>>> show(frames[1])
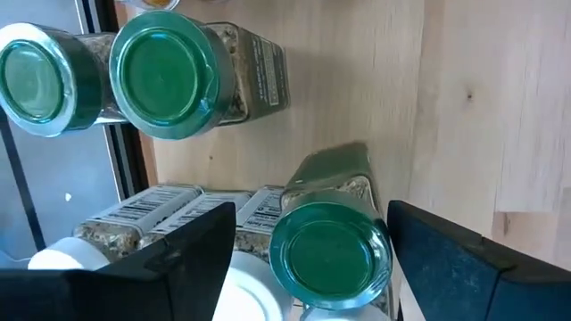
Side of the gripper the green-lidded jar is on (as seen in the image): left
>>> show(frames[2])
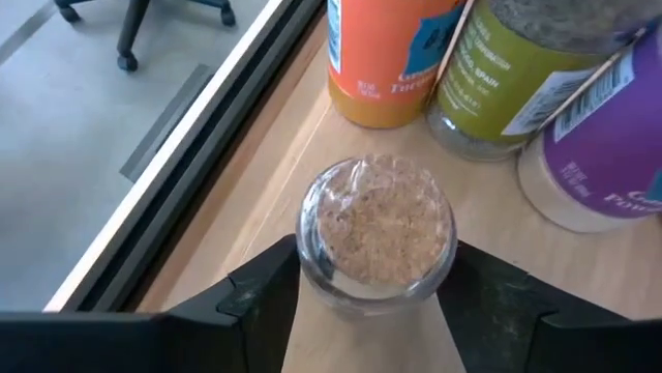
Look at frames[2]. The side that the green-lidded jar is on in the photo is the right.
